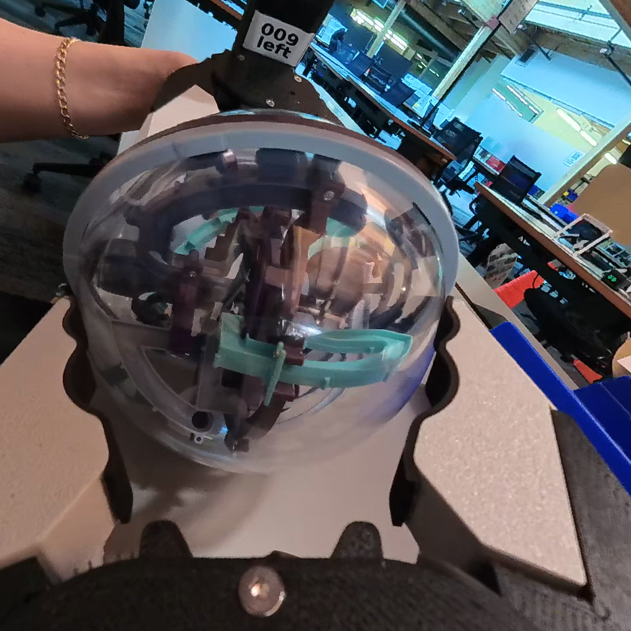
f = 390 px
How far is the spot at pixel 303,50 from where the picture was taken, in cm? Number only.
25.7
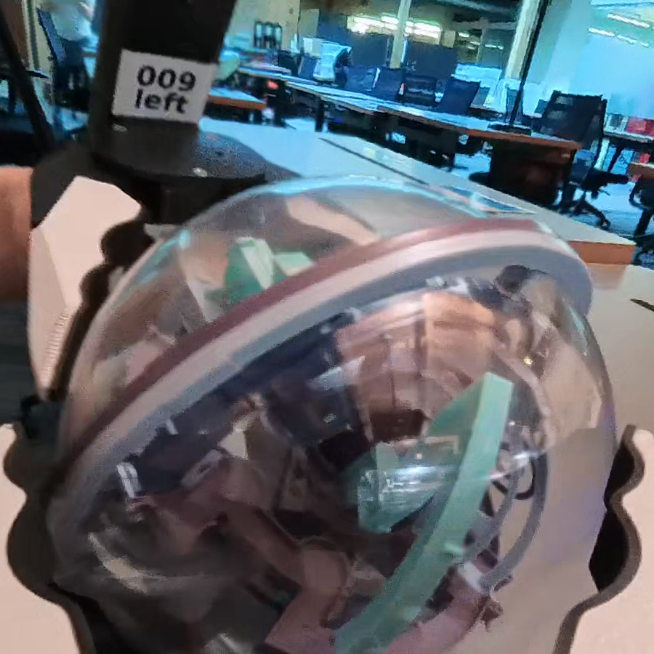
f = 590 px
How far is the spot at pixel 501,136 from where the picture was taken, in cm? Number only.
331.4
